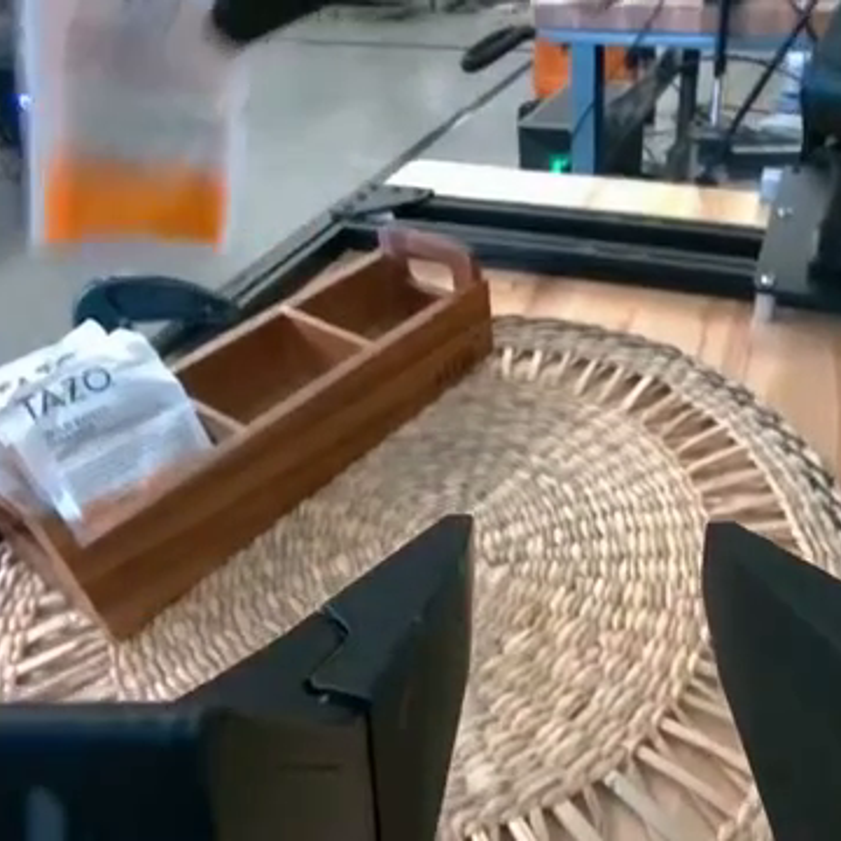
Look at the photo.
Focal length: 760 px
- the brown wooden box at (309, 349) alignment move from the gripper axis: 128 millimeters left; 40 millimeters down
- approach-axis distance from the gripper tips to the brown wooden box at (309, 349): 285 millimeters
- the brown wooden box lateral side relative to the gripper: left
